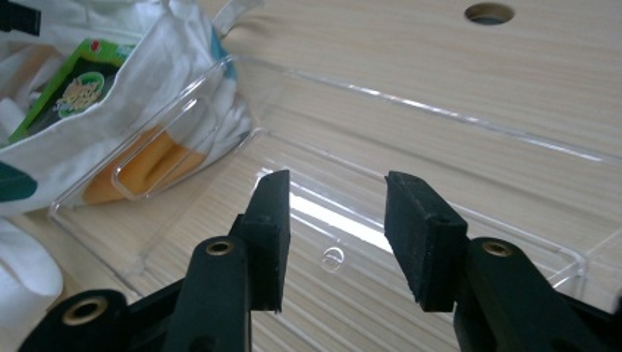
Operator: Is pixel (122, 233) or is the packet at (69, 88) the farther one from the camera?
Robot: packet at (69, 88)
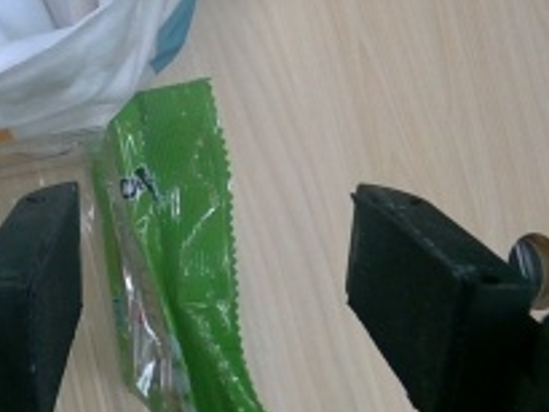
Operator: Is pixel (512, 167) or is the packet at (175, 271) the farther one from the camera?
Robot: pixel (512, 167)
